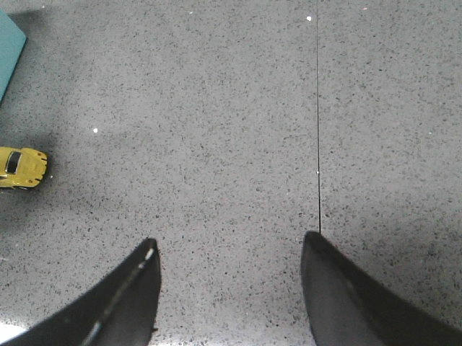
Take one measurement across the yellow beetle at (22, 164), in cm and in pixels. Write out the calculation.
True size ≈ 4.5 cm
Opposite edges: (22, 188), (23, 148)
Size in pixels = √((23 − 22)² + (188 − 148)²) = 40 px
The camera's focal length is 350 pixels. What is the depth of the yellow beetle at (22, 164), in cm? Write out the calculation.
Distance from the camera = focal length × true size ÷ size in pixels = 350 × 4.5 ÷ 40 = 39.4 cm
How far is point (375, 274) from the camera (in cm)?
28.6
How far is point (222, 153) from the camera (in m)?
0.365
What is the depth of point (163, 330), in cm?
31.4
